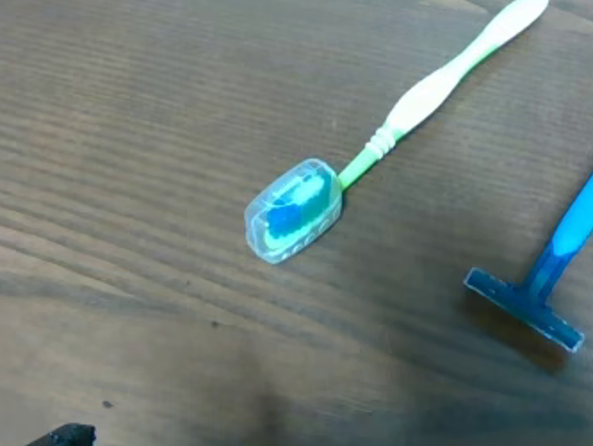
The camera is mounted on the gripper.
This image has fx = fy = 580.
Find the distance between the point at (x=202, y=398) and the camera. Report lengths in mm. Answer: 188 millimeters
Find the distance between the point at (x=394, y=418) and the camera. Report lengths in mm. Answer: 177 millimeters
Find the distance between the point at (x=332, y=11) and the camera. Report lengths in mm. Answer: 279 millimeters
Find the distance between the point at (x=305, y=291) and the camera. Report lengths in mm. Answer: 204 millimeters
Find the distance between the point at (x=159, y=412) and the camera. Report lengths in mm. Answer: 187 millimeters
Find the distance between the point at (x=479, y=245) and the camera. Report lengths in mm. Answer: 206 millimeters
